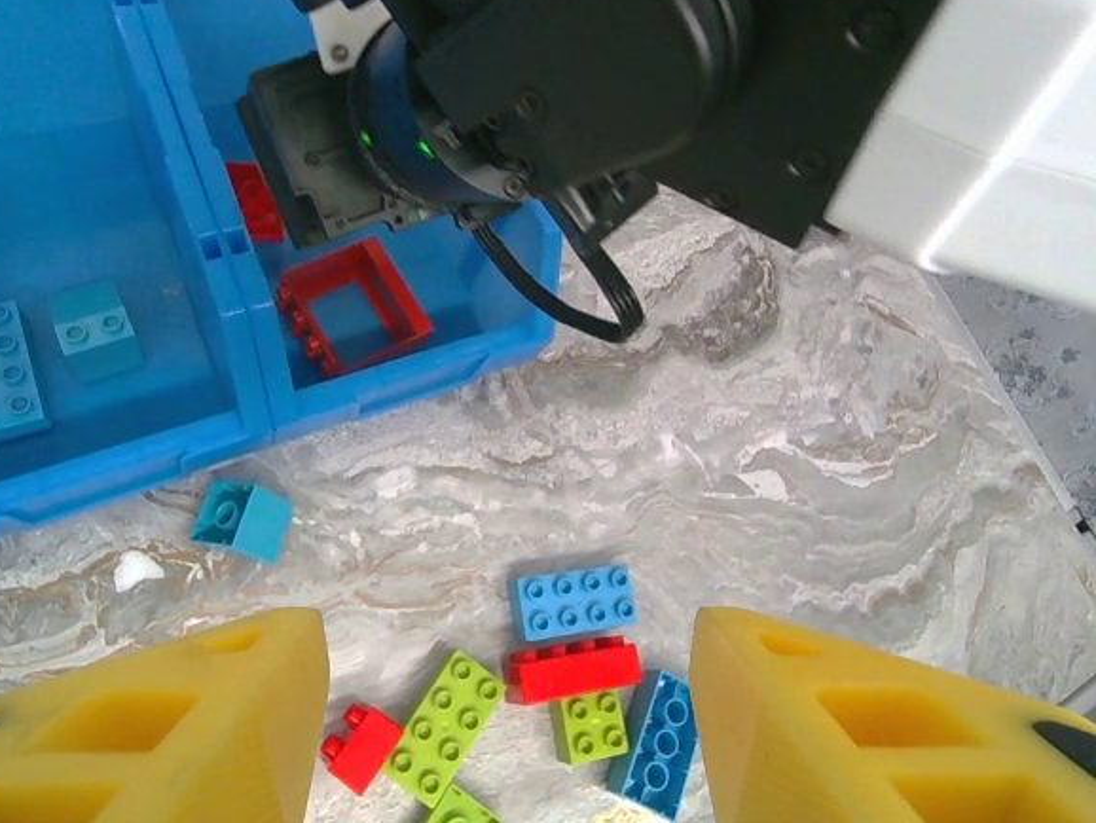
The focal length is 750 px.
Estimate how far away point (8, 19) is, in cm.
34.9
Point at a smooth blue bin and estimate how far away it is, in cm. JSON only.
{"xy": [65, 78], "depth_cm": 38.8}
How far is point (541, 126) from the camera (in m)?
0.130
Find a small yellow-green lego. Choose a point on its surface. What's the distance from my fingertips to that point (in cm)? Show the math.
Where the fingertips would meet: pixel (508, 649), depth ≈ 9.3 cm
Small yellow-green lego: pixel (465, 694), depth ≈ 35.8 cm
Ahead = object depth − fingertip depth = 35.8 − 9.3 = 26.5 cm
Right of the fingertips ≈ -1.7 cm
Down from the fingertips ≈ 12.2 cm
Straight-line distance = √(ahead² + right² + down²) = √(26.5² + (-1.7)² + 12.2²) = 29.2 cm
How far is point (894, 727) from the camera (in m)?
0.070
